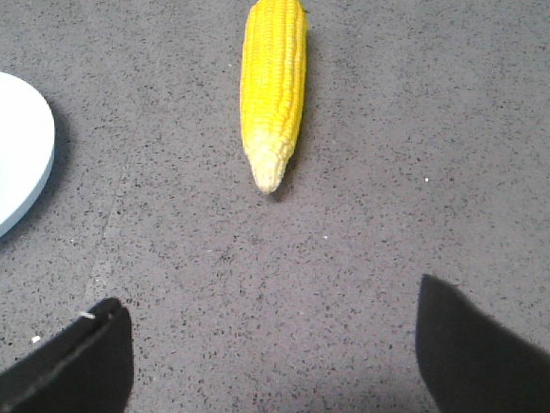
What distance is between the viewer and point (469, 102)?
1.234ft

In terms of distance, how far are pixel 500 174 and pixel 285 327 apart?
189 millimetres

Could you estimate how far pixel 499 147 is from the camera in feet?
1.148

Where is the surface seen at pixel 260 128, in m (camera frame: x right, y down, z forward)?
(-0.010, -0.052, 0.313)

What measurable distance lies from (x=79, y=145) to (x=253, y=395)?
0.225m

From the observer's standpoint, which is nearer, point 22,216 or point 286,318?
point 286,318

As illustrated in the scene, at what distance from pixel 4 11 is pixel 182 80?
207 millimetres

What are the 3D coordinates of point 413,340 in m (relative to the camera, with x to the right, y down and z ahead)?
(0.080, 0.077, 0.273)

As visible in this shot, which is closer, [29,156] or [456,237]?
[456,237]

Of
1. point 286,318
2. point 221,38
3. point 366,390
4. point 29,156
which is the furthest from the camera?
point 221,38

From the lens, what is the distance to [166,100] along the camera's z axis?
0.381 m

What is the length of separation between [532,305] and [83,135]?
1.086 ft

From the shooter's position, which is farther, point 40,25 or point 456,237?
point 40,25

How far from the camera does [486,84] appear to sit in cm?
38.7

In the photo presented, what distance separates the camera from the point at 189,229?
315 millimetres

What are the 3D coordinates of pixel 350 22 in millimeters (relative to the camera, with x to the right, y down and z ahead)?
(70, -170, 434)

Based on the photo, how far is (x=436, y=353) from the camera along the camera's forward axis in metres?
0.107

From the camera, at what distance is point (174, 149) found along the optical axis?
13.90 inches

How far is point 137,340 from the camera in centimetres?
27.5

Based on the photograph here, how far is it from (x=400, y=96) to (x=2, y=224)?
1.001ft

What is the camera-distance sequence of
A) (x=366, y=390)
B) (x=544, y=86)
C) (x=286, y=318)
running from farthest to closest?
(x=544, y=86), (x=286, y=318), (x=366, y=390)

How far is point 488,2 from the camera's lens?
1.469 feet

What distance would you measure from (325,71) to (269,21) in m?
0.066
